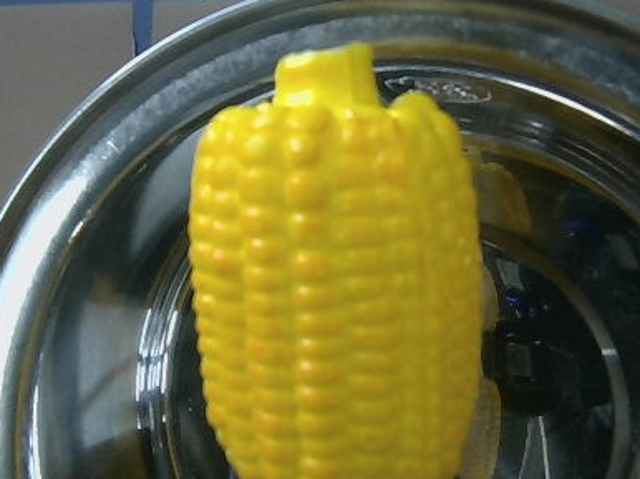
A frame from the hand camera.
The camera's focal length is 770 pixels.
Q1. At what distance from the camera does the spot at (330, 468) appear? In centimeters, please. Just the number.
A1. 12.7

Q2. i need the depth for the spot at (577, 279)
In centimeters, please. Just the number.
A2. 24.7

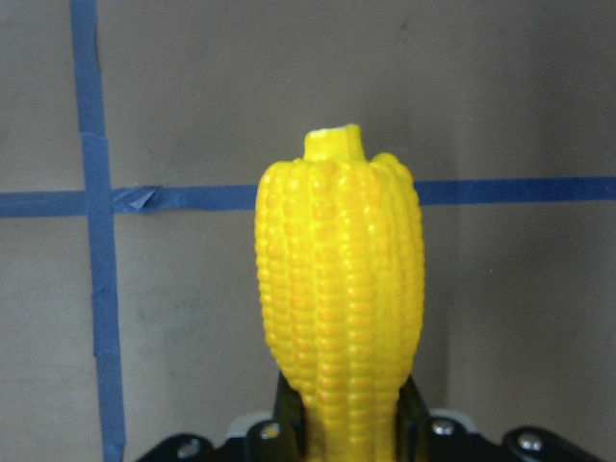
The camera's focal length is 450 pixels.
Q3. At what distance from the camera does the spot at (43, 74) appear? In centimeters, please. Just the number.
A3. 17.2

Q4. i need the depth for the spot at (399, 437)
In centimeters, please. Just the number.
A4. 13.6

